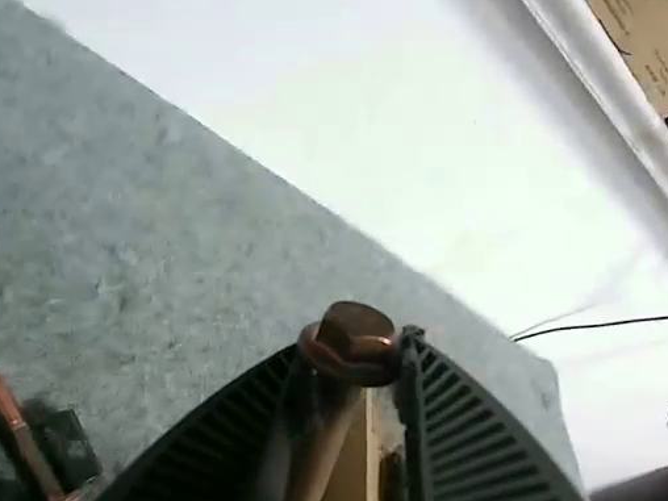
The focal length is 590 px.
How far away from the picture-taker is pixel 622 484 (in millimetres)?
1170

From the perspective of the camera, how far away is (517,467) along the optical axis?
0.294 feet

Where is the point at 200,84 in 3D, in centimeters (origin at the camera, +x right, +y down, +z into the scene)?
(-11.1, -13.8, 50.4)

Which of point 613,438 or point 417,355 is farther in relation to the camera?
point 613,438

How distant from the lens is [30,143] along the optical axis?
0.359 m

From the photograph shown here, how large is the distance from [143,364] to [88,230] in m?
0.088

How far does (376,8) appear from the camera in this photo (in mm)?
471

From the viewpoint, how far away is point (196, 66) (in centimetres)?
49.2

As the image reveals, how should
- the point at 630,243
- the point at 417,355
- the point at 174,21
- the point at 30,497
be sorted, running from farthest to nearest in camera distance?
the point at 630,243, the point at 174,21, the point at 30,497, the point at 417,355

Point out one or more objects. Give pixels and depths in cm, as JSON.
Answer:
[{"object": "copper bolt", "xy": [328, 417], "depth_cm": 13.1}]

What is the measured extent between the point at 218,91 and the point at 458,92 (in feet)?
0.681

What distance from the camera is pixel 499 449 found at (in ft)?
0.309

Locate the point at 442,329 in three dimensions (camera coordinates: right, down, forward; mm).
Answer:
(120, 88, 653)

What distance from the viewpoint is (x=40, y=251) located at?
1.066ft

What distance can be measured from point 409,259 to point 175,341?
0.377 m

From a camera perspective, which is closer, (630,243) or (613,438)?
(630,243)

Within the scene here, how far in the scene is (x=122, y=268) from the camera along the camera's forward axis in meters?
0.362

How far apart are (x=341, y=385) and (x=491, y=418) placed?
0.036m
